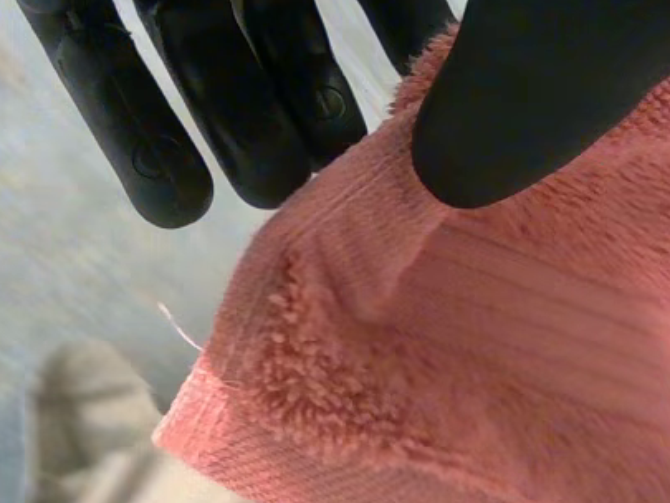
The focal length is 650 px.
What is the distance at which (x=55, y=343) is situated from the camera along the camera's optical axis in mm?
626

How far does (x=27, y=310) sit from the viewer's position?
61.3cm

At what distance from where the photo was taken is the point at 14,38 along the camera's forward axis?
0.567 meters

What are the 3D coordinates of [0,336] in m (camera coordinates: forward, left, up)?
(0.610, 0.310, -0.079)

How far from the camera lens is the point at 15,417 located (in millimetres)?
462

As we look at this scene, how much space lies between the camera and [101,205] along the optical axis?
2.022 feet

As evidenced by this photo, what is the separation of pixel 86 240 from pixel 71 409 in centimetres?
16.4

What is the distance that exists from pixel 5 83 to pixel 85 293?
20.5cm

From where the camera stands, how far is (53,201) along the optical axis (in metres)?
0.602

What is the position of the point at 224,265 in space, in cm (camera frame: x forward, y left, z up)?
(66.6, 11.3, -1.4)

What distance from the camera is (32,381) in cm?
47.4

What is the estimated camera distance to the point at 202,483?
0.339 m

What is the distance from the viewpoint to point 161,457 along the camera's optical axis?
1.331 feet

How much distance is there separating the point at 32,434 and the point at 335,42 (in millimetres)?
450

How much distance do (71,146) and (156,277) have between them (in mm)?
147

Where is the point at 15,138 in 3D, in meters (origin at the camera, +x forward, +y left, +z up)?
(0.583, 0.288, 0.103)
